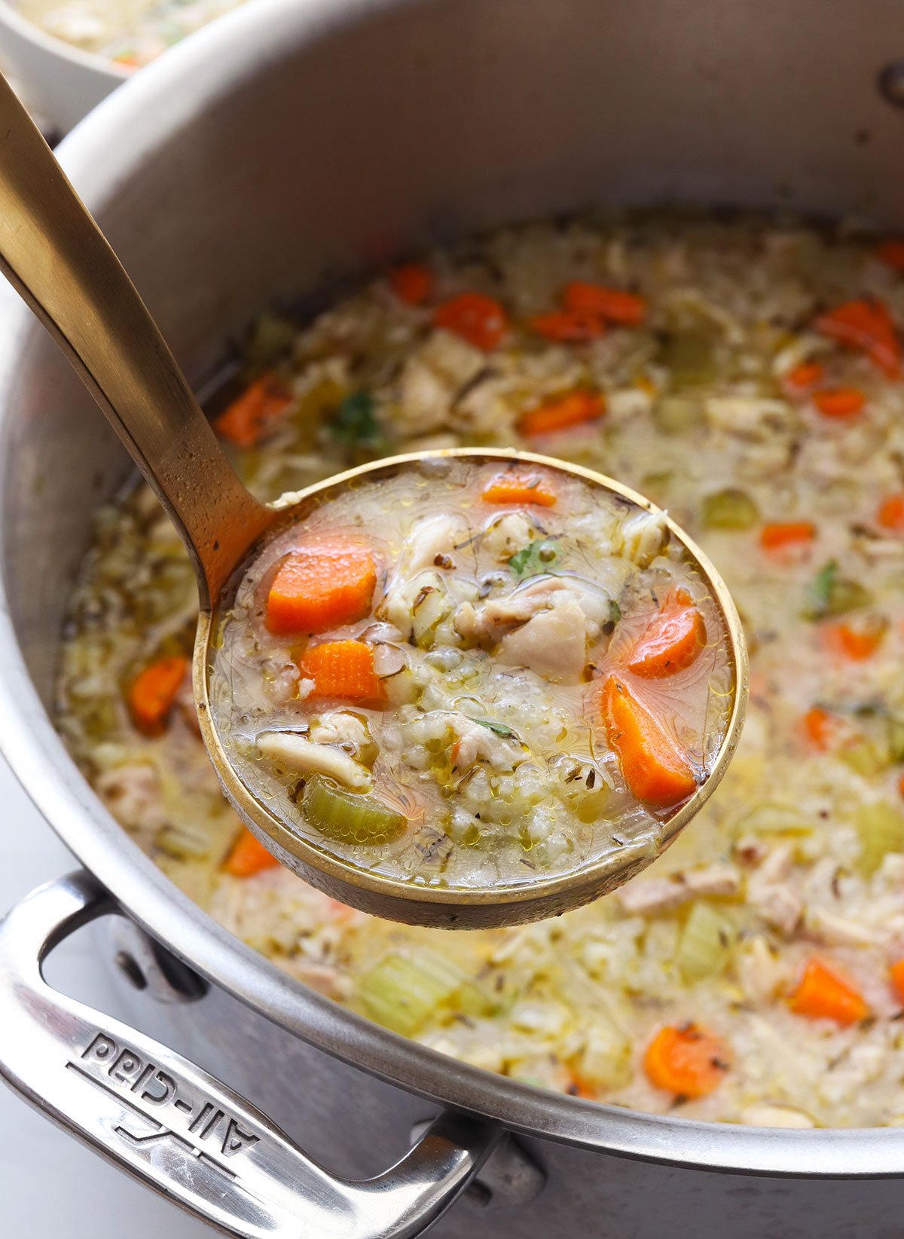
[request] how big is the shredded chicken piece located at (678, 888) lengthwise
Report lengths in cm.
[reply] around 2.6 cm
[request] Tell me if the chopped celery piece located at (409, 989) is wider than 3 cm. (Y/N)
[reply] N
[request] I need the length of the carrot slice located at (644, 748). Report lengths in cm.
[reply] around 2.4 cm
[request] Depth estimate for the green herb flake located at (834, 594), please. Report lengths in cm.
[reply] around 44.6 cm
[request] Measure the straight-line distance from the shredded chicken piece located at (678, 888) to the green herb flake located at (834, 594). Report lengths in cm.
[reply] around 8.8 cm
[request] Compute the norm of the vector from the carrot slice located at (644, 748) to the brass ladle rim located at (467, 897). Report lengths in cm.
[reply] around 4.0 cm
